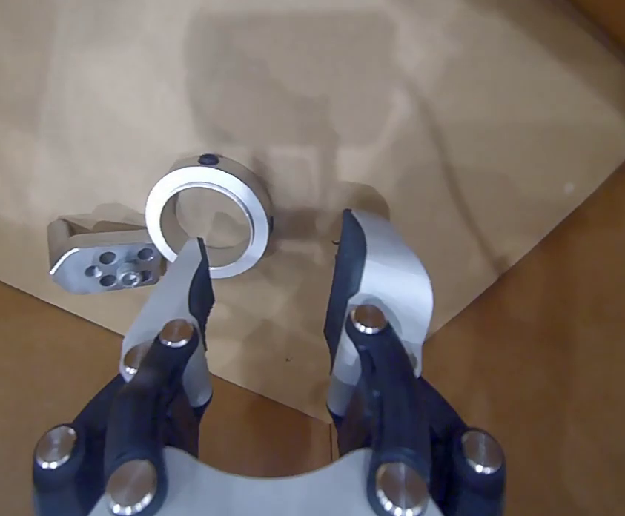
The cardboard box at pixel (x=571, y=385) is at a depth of 0.113 m.
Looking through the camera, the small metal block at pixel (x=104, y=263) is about 0.141 m away.
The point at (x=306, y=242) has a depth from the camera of 0.156 m.
